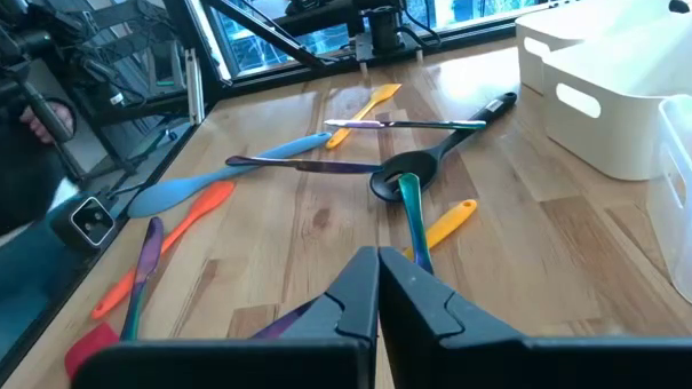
Query: Please estimate how far the black spoon-shaped ladle @ <408, 166> lies from the point at <182, 102>.
Result: 59.5 centimetres
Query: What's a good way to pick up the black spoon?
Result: Grip it by the handle and lift slowly, since other utensils are lying against it.
Query: I want to know how far the point at <182, 102> is from the camera.
Result: 77.6 centimetres
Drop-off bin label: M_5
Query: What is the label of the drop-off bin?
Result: M_5
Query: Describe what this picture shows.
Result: Colourful kitchen utensils are scattered on a wooden tabletop in front of a dark gripper, with pale plastic bins on the right.
